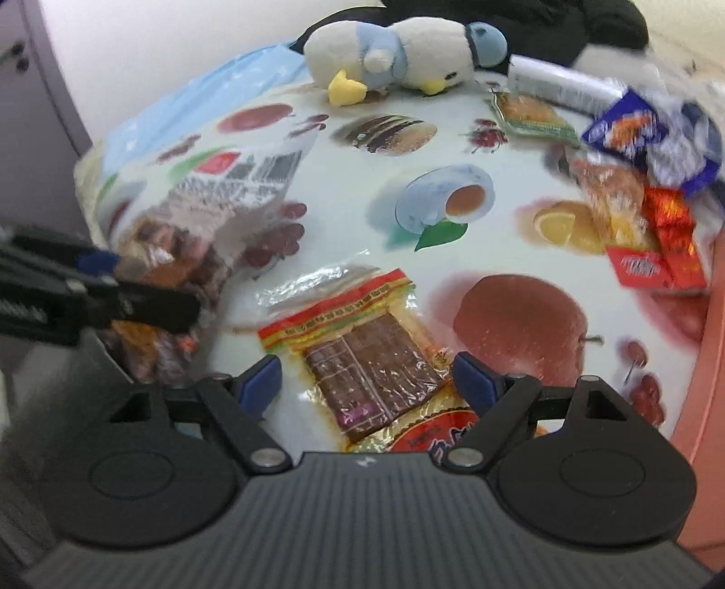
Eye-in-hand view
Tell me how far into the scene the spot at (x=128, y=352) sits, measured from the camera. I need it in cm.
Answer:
12.9
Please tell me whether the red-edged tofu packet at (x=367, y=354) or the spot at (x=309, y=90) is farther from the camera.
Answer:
spot at (x=309, y=90)
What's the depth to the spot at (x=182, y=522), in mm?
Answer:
35
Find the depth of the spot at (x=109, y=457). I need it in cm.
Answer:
4.4
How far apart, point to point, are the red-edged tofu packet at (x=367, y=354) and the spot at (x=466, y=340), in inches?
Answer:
2.1
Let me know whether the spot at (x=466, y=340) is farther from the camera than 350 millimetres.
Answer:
no
